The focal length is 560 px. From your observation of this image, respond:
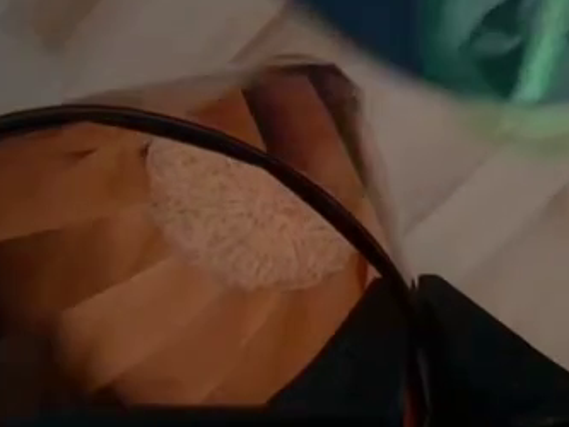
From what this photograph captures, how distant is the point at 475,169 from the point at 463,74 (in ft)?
0.18

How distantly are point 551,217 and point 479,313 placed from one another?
26.8 cm

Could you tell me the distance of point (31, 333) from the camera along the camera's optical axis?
5.50 inches

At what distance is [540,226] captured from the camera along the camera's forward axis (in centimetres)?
31.8

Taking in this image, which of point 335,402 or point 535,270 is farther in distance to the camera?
point 535,270

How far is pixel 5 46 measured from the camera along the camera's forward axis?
0.967 ft

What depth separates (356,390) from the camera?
0.205 feet

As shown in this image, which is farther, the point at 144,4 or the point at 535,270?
the point at 535,270

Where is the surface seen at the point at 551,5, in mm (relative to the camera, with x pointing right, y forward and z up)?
(144, 280, 113)

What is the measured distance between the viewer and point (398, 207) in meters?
0.32

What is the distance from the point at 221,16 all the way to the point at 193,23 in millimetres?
14

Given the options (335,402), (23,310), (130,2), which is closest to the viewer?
(335,402)

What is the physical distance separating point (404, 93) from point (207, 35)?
0.352 ft

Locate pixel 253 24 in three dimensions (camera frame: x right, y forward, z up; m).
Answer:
(-0.015, 0.289, 0.097)

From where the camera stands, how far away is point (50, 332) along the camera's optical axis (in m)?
0.14

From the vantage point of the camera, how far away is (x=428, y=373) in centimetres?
8.8

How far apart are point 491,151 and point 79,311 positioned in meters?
0.24

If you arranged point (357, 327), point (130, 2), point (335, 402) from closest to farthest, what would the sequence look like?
point (335, 402), point (357, 327), point (130, 2)

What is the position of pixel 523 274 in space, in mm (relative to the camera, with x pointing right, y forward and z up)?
(149, 327, -38)

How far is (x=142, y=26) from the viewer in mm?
291

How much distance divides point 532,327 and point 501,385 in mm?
311

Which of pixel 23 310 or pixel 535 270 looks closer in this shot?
pixel 23 310

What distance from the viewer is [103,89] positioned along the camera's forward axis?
29.9 cm
